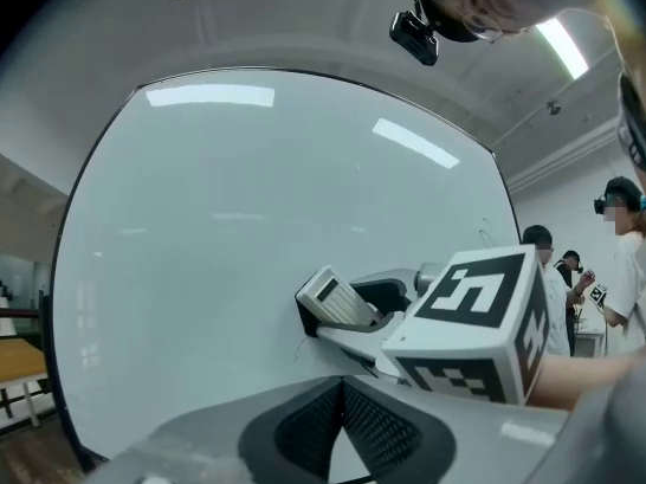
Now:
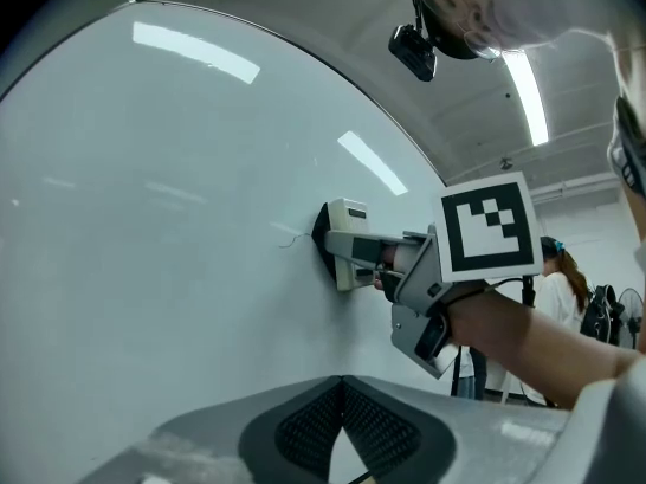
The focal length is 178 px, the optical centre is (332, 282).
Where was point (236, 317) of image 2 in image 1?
[292, 310]
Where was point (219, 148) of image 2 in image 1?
[259, 180]
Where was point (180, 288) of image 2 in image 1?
[250, 292]
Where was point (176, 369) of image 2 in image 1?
[251, 350]
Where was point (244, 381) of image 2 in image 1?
[300, 359]
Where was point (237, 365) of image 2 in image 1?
[295, 346]
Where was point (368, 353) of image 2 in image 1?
hidden
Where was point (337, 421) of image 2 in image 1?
on the gripper
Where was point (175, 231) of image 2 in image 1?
[241, 252]
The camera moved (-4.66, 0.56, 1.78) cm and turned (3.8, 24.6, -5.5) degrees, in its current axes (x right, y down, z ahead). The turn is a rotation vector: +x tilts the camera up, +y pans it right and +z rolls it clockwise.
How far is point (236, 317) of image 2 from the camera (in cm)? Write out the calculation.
Match in image 1: (292, 310)
Lens distortion: too large to triangulate
Depth ~ 15.3 cm
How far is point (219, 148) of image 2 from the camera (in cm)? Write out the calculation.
Match in image 1: (259, 180)
Lens distortion: too large to triangulate
Depth ~ 14.6 cm
